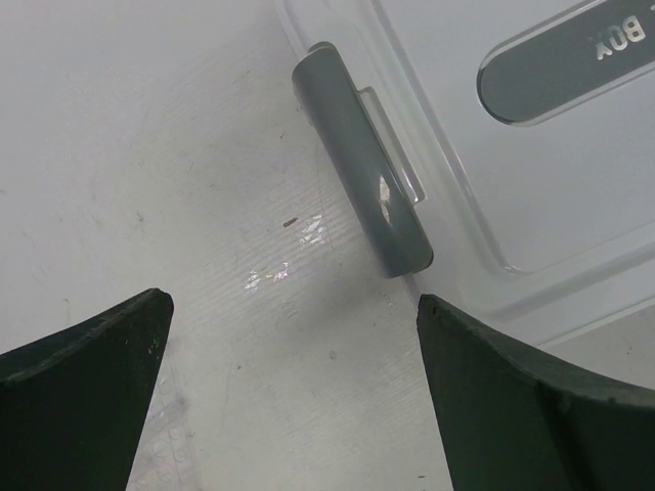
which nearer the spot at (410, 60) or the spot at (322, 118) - the spot at (322, 118)
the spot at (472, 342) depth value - 4.1 inches
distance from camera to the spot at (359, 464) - 13.7 inches
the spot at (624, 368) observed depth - 13.2 inches
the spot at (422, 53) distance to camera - 13.5 inches
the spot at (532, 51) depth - 13.3 inches
